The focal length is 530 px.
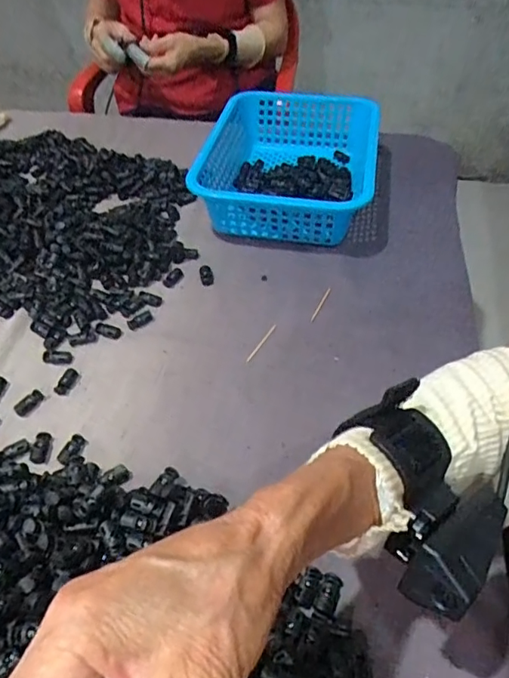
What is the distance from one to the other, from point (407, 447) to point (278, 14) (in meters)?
0.919

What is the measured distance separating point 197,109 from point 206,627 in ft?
3.494

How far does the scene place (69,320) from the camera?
57.0cm

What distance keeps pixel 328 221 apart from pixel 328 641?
1.435 feet

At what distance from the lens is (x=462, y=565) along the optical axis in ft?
0.782

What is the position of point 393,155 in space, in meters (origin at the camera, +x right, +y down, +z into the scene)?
(0.226, -0.299, 0.858)

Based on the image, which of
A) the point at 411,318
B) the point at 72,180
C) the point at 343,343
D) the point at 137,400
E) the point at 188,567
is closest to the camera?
the point at 188,567

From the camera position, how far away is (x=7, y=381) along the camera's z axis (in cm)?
51.5

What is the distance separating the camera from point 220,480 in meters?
0.445

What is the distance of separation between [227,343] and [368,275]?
0.651ft

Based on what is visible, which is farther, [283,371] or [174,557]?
[283,371]

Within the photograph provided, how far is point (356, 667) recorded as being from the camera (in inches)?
13.49

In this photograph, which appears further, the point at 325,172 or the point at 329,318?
the point at 325,172

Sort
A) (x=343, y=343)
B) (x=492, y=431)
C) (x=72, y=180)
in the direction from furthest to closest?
(x=72, y=180) > (x=343, y=343) > (x=492, y=431)

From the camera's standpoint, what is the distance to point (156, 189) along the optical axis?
74.1 cm

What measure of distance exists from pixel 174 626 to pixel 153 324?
16.71 inches

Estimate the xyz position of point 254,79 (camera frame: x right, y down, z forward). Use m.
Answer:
(0.001, -0.553, 1.126)

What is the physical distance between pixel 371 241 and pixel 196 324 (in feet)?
0.846

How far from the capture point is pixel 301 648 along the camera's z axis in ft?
1.106

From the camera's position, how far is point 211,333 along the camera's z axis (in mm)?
556

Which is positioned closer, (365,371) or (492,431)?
(492,431)

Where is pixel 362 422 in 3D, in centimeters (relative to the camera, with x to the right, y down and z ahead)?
(5.5, 4.2, 26.6)

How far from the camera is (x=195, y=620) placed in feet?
0.549
